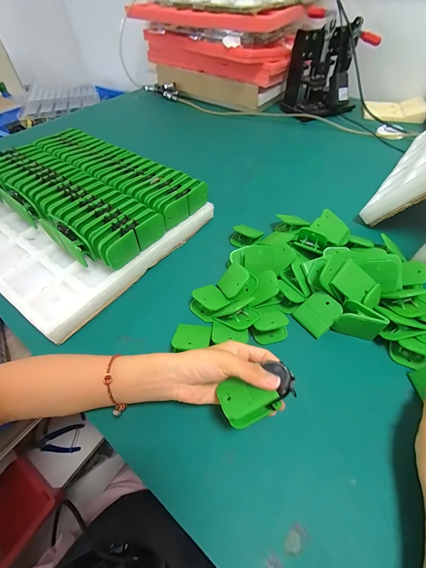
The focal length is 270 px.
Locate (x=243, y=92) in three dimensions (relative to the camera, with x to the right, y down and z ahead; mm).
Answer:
(95, -585, 816)

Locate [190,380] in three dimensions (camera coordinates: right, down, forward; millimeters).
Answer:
(-23, 100, 276)

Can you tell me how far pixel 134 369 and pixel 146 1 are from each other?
113.6 cm

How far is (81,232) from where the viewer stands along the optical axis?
0.40 metres

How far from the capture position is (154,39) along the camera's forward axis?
2.931ft

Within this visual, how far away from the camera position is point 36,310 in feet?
1.23

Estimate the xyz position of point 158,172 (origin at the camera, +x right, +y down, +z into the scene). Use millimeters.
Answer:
(-103, -211, 503)

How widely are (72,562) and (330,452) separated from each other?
0.33 meters

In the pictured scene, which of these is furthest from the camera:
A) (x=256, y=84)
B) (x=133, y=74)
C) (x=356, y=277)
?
(x=133, y=74)

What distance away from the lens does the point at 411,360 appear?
1.124 ft

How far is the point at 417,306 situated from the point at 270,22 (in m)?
0.83

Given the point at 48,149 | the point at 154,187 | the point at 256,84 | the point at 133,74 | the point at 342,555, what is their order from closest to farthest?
the point at 342,555, the point at 154,187, the point at 48,149, the point at 256,84, the point at 133,74

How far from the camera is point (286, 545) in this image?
0.24m

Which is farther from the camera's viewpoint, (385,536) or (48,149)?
(48,149)

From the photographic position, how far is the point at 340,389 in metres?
0.33

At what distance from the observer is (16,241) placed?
454mm

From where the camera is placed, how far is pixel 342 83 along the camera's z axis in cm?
79.7

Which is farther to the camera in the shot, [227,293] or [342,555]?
[227,293]

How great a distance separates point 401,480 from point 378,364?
12.3 centimetres

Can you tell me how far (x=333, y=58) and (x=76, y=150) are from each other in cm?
78.9

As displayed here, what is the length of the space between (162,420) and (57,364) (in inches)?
5.22

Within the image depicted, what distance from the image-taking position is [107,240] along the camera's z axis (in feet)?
1.27

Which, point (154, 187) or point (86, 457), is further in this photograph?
point (86, 457)
